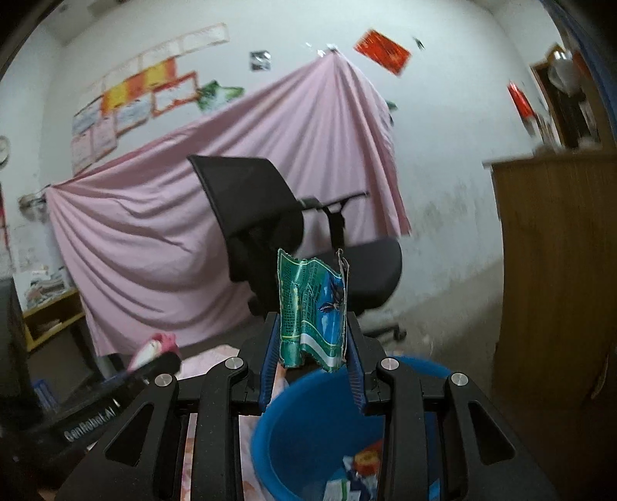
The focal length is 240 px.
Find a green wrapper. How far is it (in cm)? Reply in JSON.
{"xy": [312, 308], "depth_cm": 10.8}
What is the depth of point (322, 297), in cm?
10.9
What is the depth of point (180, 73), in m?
0.88
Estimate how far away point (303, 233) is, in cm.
103.0
